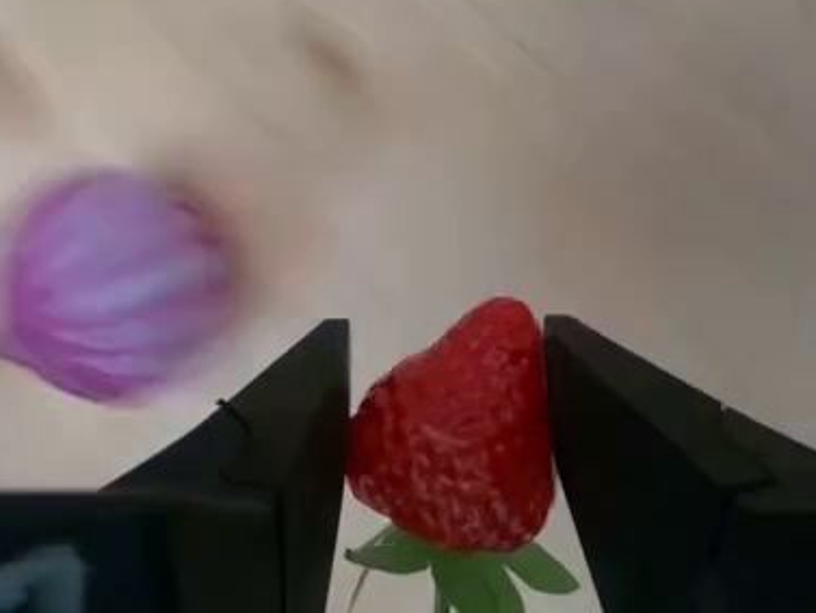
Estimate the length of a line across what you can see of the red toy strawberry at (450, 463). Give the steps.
Real span ≈ 2.6 cm
Endpoints: (347, 478), (550, 449)
Span in pixels = sqrt((550 - 347)^2 + (478 - 449)^2) = 205 px
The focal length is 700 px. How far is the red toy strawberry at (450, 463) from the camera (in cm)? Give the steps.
Distance from the camera = focal length * real span / span in pixels = 700 * 2.6 / 205 = 8.9 cm
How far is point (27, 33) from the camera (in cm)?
18.0
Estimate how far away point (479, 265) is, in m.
0.143
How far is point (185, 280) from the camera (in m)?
0.153
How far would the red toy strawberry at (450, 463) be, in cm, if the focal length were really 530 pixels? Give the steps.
Distance from the camera = focal length * real span / span in pixels = 530 * 2.6 / 205 = 6.7 cm
